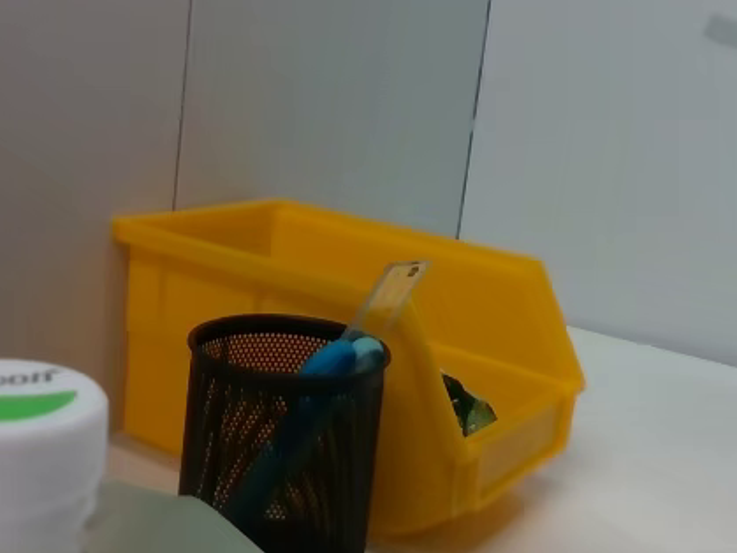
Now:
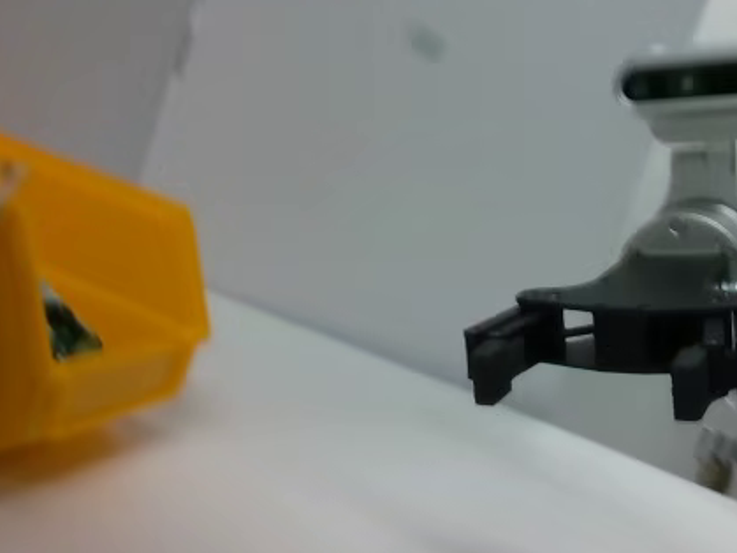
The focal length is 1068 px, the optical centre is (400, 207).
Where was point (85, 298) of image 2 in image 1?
[460, 363]
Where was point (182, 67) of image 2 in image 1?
[483, 111]
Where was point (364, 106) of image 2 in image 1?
[674, 113]
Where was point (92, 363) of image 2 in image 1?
[494, 433]
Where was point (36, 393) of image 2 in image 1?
[454, 472]
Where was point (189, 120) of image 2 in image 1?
[499, 161]
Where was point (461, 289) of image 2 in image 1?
out of view
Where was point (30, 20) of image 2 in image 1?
[352, 103]
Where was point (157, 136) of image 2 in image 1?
[471, 182]
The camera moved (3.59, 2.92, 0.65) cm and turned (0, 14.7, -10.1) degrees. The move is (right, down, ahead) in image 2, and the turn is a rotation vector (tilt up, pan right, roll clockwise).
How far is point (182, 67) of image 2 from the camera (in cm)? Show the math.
In image 1: (483, 111)
Lens distortion: small
Corrected for the turn = (483, 111) rotated by (0, -14.7, 10.1) degrees = (224, 102)
Disparity in x = 224 - 182 = 42 px
Pixels from centre = 224 - 400 = -176 px
Depth = (focal length * move right - pixels from centre * move ahead) / disparity = (1068 * 3.59 - (-176) * 0.65) / 42 = (3834.12 - (-114.4)) / 42 = 3948.52 / 42 = 94.0 cm
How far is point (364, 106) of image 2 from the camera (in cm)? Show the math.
In image 1: (674, 113)
Lens distortion: small
Corrected for the turn = (674, 113) rotated by (0, -14.7, 10.1) degrees = (407, 140)
Disparity in x = 407 - 364 = 43 px
Pixels from centre = 407 - 400 = 7 px
Depth = (focal length * move right - pixels from centre * move ahead) / disparity = (1068 * 3.59 - 7 * 0.65) / 43 = (3834.12 - 4.55) / 43 = 3829.57 / 43 = 89.1 cm
